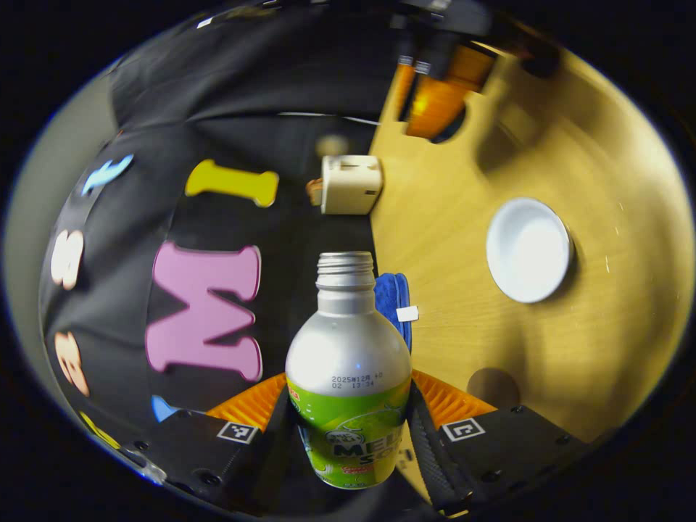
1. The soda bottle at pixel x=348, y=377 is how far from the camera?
About 73 mm.
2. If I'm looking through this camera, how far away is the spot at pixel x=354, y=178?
About 569 mm.
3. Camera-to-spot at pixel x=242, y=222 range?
About 579 mm.
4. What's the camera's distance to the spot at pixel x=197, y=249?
About 520 mm.
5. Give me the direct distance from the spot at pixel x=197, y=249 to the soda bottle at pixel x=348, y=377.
About 604 mm.
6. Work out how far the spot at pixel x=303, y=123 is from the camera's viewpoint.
About 592 mm.
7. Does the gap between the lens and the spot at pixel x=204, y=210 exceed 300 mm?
Yep.
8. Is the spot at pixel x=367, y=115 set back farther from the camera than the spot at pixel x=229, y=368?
Yep.
